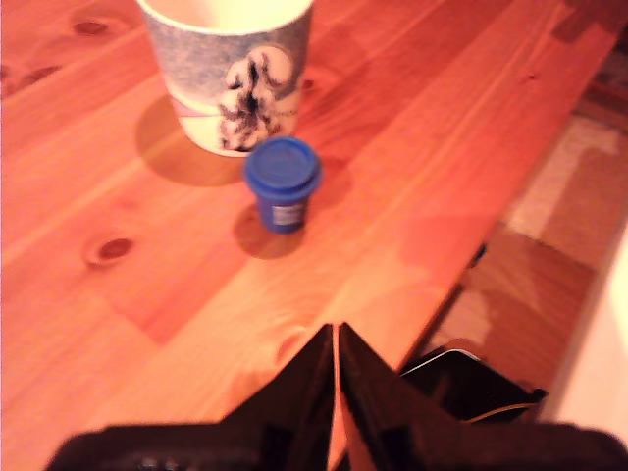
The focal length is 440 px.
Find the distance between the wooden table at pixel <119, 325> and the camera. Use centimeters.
19.7

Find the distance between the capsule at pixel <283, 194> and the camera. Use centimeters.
19.7

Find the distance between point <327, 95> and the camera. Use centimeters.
29.1

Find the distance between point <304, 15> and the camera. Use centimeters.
20.2

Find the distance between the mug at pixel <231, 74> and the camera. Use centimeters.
20.4

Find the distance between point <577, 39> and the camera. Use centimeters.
34.8

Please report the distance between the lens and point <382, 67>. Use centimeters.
31.1

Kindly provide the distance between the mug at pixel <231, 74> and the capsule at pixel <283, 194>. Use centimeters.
6.1

